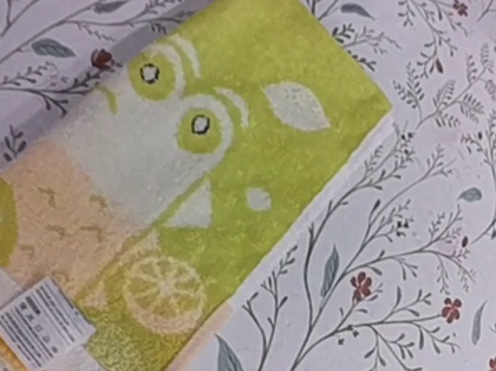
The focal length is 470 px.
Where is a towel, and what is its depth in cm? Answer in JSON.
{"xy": [137, 219], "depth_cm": 20.0}
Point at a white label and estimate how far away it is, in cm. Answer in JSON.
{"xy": [42, 326], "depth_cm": 16.8}
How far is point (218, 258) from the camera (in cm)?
21.2
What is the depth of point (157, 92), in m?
0.210
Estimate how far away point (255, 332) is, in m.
0.229
